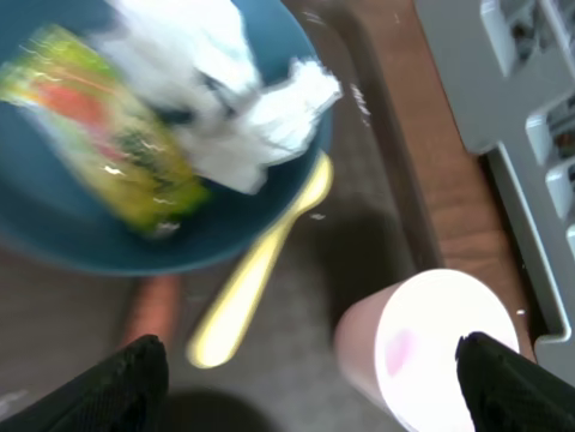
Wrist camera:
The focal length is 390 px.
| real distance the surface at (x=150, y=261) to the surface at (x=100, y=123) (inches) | 3.4 |
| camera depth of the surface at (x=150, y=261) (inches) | 7.8 |
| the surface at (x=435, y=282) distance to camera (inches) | 7.4 |
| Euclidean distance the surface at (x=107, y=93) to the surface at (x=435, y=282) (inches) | 8.1 |
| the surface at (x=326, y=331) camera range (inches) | 9.8 |
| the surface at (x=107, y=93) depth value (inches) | 8.9 |
